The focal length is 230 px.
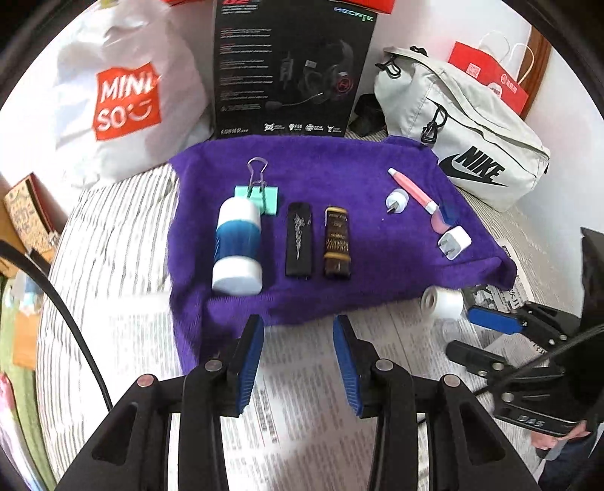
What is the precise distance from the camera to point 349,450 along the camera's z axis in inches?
4.75

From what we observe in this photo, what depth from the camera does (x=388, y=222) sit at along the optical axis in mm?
238

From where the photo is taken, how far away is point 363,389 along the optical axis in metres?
0.07

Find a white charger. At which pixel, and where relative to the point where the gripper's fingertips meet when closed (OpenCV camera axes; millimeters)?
(454, 241), offset (169, -57, 78)

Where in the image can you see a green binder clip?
(258,196)

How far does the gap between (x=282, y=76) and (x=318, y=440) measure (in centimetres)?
38.9

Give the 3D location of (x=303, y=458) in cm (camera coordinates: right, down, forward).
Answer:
(0.3, 13.3, 11.6)

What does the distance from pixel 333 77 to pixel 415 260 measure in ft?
0.89

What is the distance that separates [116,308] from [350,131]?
0.44 metres

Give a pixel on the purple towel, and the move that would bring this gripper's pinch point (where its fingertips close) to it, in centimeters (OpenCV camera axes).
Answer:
(340, 181), offset (5.1, -13.2, 13.5)

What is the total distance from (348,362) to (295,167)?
241 millimetres

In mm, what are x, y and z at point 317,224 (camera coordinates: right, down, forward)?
(18, -37, 222)

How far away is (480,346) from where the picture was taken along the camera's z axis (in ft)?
0.57

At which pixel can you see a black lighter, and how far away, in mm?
(299, 240), 195 mm

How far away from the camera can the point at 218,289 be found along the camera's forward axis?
151 mm

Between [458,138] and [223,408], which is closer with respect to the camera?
[223,408]

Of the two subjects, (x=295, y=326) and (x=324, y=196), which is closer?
(x=295, y=326)

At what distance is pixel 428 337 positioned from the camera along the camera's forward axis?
0.17 metres

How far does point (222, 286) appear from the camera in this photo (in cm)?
15.0

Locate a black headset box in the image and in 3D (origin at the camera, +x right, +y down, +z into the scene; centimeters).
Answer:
[290,64], at (-1.0, -26.1, 22.1)

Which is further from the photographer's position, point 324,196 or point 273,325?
point 324,196

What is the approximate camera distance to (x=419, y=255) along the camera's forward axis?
0.22m

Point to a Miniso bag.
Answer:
[124, 94]
